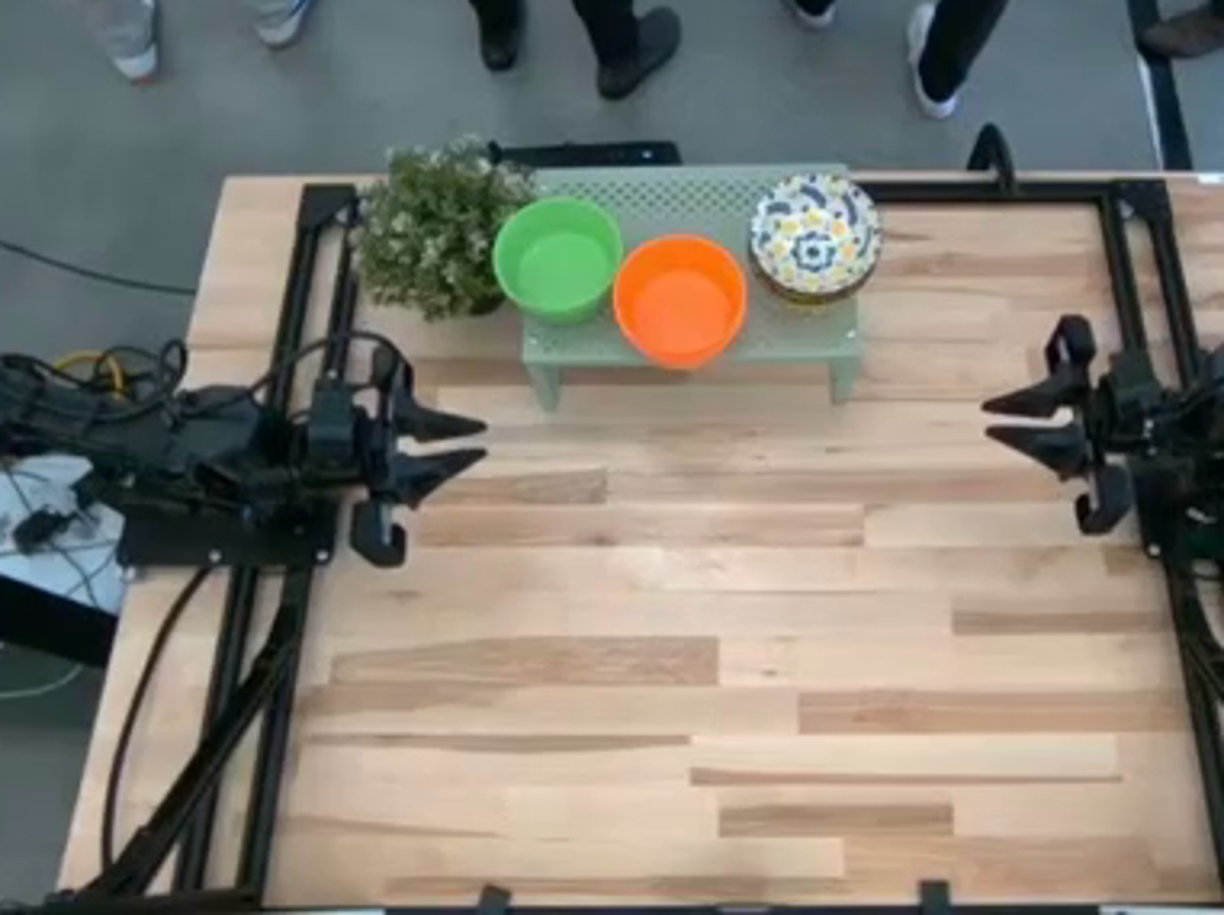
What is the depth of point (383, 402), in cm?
86.3
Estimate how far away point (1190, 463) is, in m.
0.927
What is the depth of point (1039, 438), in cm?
84.9
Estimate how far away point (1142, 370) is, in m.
0.806
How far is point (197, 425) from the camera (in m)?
0.772
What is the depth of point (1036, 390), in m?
0.875
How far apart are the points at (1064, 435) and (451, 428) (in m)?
0.511
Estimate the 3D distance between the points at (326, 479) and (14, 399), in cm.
29.2
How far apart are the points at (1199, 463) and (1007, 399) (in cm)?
19.9
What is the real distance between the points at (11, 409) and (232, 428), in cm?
26.2
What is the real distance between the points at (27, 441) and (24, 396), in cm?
8.4
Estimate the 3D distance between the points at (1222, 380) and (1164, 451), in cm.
9.8
